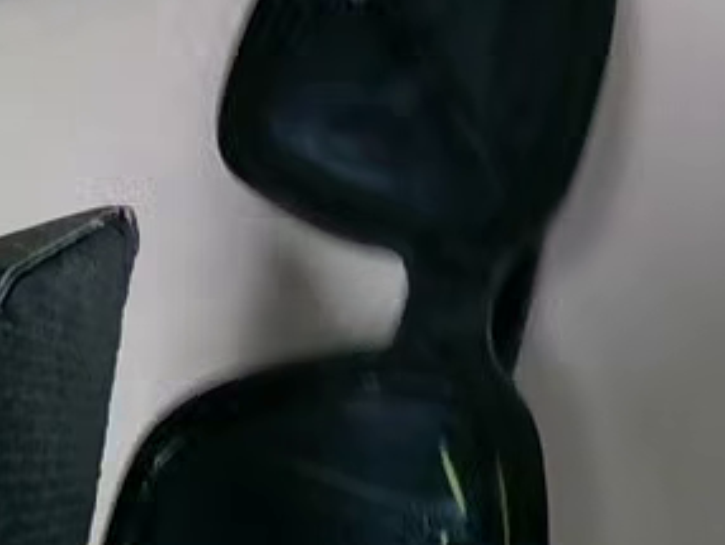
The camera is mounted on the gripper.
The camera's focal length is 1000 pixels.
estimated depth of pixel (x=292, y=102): 14 cm.
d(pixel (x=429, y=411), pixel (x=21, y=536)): 6 cm.
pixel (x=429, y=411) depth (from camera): 12 cm.
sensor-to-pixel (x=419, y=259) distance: 14 cm.
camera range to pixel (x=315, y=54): 14 cm.
